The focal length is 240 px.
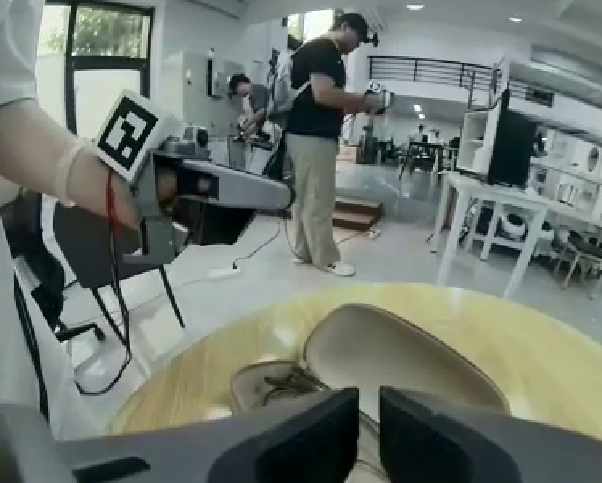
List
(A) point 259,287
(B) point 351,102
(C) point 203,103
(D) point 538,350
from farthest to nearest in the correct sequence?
1. (C) point 203,103
2. (A) point 259,287
3. (B) point 351,102
4. (D) point 538,350

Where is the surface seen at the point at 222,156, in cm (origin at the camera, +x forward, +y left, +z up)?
(276.6, 89.3, 94.3)

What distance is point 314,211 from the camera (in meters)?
1.650

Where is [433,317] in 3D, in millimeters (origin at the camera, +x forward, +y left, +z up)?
(252, -157, -92)

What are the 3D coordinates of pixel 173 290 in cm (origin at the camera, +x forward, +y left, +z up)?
(171.0, 92.4, -32.6)

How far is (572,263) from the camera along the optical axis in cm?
139.7

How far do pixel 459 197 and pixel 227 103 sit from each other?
2762 millimetres

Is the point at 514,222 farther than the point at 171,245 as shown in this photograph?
Yes

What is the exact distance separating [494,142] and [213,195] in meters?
1.209

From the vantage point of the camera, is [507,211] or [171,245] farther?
[507,211]

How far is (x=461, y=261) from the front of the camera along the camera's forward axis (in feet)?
5.874

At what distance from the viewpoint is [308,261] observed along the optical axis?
1.941 m

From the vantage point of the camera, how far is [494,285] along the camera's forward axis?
56.03 inches

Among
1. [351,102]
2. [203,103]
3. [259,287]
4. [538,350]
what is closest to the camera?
[538,350]

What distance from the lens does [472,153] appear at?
138.7cm

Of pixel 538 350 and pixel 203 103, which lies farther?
pixel 203 103

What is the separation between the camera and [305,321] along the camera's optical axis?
0.262m

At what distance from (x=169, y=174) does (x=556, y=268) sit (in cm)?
273.8

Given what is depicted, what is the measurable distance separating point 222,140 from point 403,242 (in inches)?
88.19

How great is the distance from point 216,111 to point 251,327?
9.918 feet

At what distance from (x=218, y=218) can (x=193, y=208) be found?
0.029 meters

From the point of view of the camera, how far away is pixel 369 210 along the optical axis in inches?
107.76

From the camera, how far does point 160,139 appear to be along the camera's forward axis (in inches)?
8.46
